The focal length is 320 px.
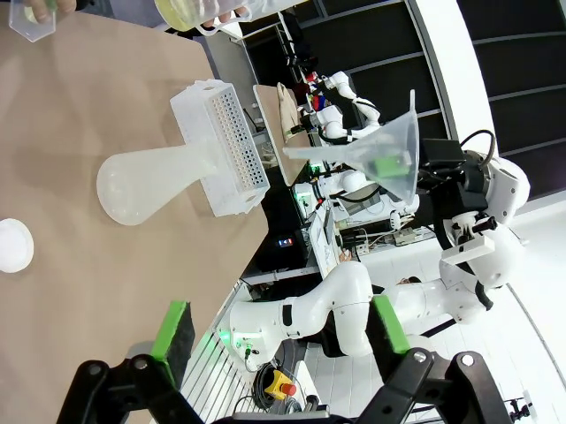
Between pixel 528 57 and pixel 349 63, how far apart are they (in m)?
2.651

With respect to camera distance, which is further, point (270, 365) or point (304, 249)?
point (304, 249)

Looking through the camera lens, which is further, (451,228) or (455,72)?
(455,72)

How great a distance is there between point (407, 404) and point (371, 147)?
27.5cm

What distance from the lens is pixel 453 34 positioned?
3.276 metres

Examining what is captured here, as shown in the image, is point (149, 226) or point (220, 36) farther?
point (220, 36)

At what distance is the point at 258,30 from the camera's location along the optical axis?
4086mm

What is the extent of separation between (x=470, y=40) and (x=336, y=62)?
1.900m

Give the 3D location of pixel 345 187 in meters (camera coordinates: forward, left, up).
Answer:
(1.799, -0.361, 0.171)

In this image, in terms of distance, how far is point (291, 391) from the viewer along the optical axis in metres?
0.884

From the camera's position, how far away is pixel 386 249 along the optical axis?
4.542 meters

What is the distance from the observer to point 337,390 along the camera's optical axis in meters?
2.633

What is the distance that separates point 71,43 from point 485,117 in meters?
4.540

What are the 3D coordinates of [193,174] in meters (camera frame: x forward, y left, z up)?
(0.368, 0.105, 0.051)

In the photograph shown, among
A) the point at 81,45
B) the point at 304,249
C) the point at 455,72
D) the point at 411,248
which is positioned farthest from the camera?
the point at 411,248

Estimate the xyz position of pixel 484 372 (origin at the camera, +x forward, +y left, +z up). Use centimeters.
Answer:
(8.2, -6.7, -5.1)

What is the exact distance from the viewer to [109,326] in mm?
339

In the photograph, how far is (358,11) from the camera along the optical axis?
363.9cm

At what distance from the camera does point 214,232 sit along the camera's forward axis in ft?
2.126

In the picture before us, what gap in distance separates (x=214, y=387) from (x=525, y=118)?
4833 millimetres

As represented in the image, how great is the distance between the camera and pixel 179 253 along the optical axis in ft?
1.716

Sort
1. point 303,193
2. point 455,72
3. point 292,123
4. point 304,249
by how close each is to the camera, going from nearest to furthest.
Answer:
point 303,193, point 292,123, point 304,249, point 455,72

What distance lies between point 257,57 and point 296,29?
798 mm
